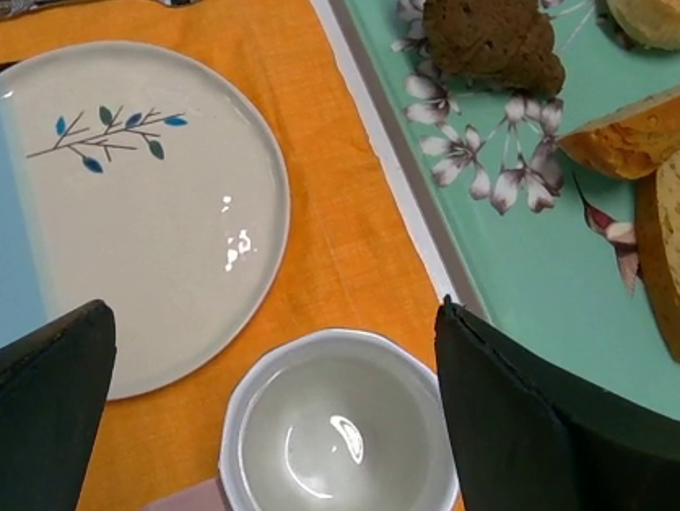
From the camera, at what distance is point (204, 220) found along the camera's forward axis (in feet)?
1.153

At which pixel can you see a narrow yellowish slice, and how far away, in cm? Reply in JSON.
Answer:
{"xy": [643, 129], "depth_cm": 33.1}

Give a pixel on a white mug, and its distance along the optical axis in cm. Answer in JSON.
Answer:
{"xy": [342, 454], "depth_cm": 31.6}

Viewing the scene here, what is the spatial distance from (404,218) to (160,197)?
13.9 cm

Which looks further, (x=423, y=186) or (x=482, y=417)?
(x=423, y=186)

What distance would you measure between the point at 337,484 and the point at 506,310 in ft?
0.429

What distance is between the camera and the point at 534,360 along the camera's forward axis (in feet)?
0.362

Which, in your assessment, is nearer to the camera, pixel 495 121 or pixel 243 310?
pixel 243 310

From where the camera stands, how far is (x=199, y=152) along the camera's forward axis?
36.4cm

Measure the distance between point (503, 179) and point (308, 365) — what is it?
7.43 inches

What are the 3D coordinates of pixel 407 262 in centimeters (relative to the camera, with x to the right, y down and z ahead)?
(3.7, 0.4, 35.5)

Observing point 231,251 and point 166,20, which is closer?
point 231,251

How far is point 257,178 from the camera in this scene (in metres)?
0.360

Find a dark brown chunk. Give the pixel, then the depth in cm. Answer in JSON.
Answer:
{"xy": [480, 7], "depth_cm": 35.3}

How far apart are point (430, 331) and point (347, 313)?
0.148 feet

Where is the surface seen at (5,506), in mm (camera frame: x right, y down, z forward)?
(-49, 37, 90)

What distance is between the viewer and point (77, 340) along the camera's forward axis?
119 millimetres

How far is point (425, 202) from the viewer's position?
0.370 metres

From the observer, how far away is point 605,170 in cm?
34.7

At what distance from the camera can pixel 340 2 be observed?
0.410 m
